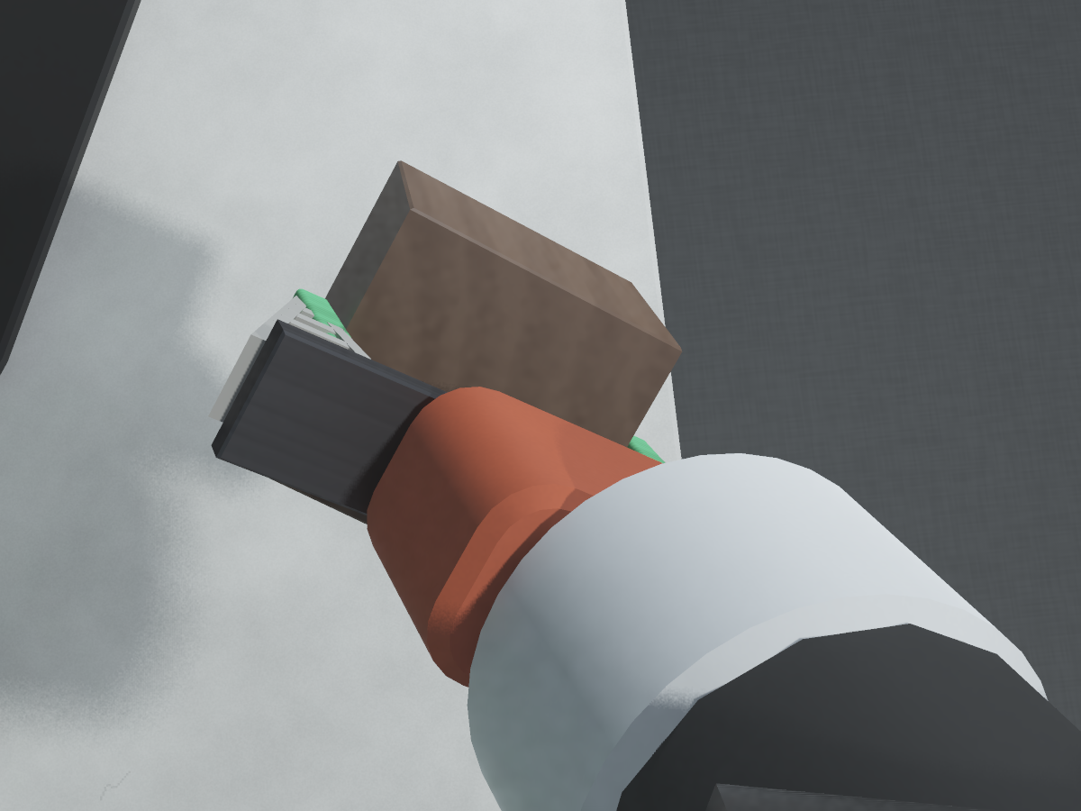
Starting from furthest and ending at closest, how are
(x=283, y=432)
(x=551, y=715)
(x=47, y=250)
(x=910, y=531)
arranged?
(x=910, y=531)
(x=47, y=250)
(x=283, y=432)
(x=551, y=715)

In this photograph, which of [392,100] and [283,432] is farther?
[392,100]

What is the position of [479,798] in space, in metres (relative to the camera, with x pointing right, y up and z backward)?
(-0.021, -0.136, -0.619)

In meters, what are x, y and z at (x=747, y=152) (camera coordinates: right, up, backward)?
(0.172, 0.210, -1.488)

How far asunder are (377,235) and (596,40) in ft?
1.158

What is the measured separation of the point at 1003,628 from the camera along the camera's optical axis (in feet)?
4.540

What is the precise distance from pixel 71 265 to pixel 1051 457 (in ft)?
3.125

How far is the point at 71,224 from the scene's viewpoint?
67.5 centimetres

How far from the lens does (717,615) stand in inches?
8.63

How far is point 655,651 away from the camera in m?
0.220

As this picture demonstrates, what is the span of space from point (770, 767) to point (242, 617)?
1.502ft

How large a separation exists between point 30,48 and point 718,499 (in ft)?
1.686

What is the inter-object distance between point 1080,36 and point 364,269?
129.0 centimetres

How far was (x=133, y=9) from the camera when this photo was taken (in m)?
0.691

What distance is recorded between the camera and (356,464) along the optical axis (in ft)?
0.953

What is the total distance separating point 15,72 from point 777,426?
85.3 centimetres

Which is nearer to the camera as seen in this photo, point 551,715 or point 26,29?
point 551,715

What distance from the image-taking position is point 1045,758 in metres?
0.192

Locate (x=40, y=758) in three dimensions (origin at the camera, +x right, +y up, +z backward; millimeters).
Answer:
(-174, -123, -623)

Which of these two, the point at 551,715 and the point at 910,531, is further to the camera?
the point at 910,531

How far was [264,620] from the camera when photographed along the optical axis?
0.636 m

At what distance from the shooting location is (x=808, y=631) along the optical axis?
215mm

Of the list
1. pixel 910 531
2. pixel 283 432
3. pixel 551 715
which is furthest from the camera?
pixel 910 531
